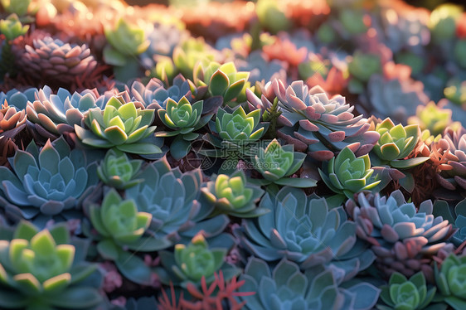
Can you estimate how long the succulent plant at (304, 234) is in cm? Number only. -> 10.7
From this vantage point, how far off is the succulent plant at (304, 234) in cm? Number only. -> 55.8
Guess the length of the green succulent rosette at (121, 234). Report lengths in cm. Number only. -> 7.3
